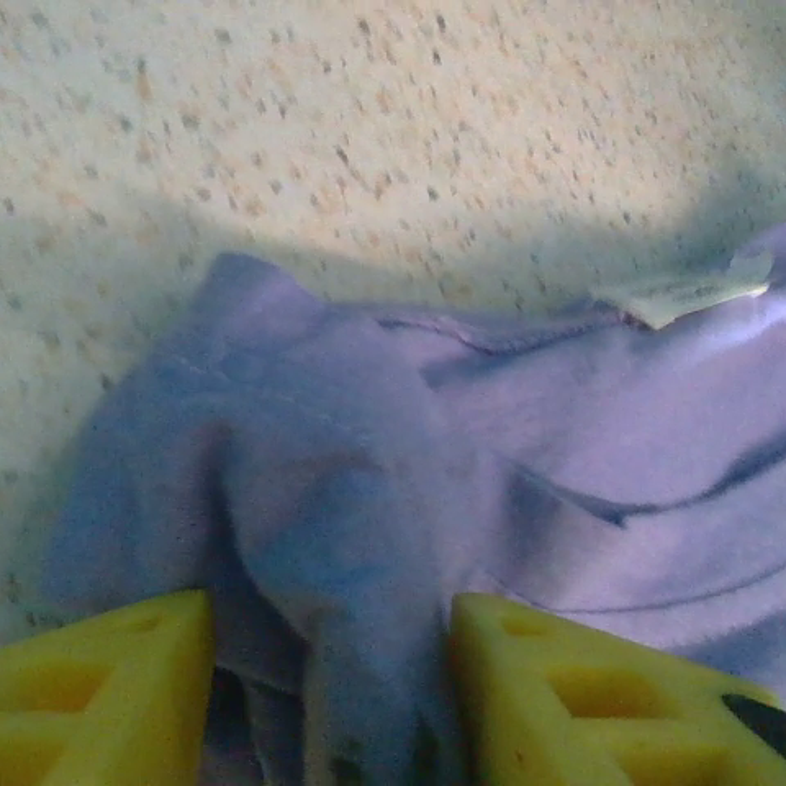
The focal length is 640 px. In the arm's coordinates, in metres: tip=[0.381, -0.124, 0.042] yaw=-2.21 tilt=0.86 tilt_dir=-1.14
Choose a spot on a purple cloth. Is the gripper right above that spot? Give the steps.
Purple cloth: pixel (333, 465)
Where the gripper would land: (329, 626)
Gap right in the picture ≈ -0.001 m
Gap up in the picture ≈ 0.023 m
Picture right, in the arm's axes = (cos(yaw), sin(yaw)) = (cos(-2.21), sin(-2.21)) = (-0.597, -0.803)
Picture up, in the arm's axes = (-sin(yaw), cos(yaw)) = (0.803, -0.597)
Move = gap right × picture right + gap up × picture up = -0.001 × (-0.597, -0.803) + 0.023 × (0.803, -0.597) = (0.019, -0.013) m
Target = tip + move = (0.381, -0.124) + (0.019, -0.013) = (0.400, -0.137) m
Distance to move = √(0.019² + (-0.013)²) = 0.023 m
Lined up (within 0.02 m)? 0.023 ≥ 0.02, so no
